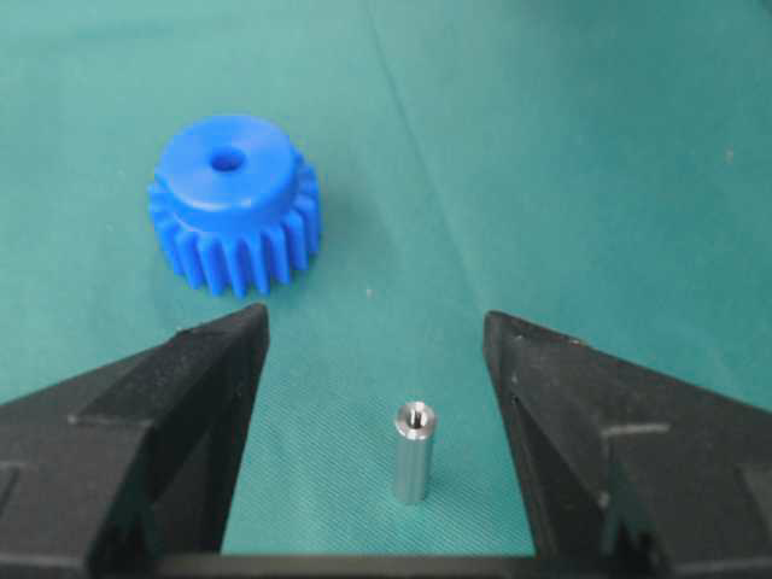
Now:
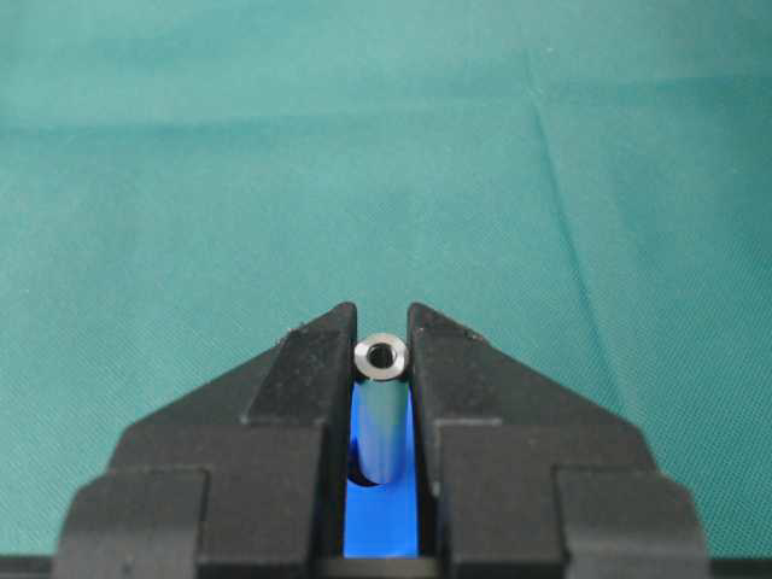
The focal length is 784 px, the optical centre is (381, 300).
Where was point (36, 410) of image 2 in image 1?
out of view
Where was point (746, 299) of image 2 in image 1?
[517, 96]
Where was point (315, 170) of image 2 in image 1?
[197, 43]
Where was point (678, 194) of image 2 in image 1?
[469, 39]
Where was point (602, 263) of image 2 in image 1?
[413, 82]
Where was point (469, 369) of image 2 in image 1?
on the gripper
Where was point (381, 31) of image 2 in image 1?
out of view
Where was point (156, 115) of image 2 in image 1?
[72, 18]
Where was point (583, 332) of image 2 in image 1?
[399, 123]
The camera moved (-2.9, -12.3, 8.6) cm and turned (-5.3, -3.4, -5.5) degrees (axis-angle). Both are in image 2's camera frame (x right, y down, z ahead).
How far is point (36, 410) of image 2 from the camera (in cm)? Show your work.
Same point in image 1: out of view, so can't triangulate
Estimated depth ≈ 24.9 cm
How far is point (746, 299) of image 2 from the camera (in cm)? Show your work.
Same point in image 1: (517, 96)
Lens distortion: small
Without the rotation = (517, 96) rotated by (5.3, 3.4, 5.5) degrees = (593, 30)
Shift in y = 30 − 299 = -269 px
Pixels from centre = 30 − 300 = -270 px
Depth = (focal length × move down − pixels from centre × move ahead) / shift = (784 × (-12.3) − (-270) × 8.6) / (-269) = (-9643.2 − (-2322)) / (-269) = -7321.2 / (-269) = 27.2 cm
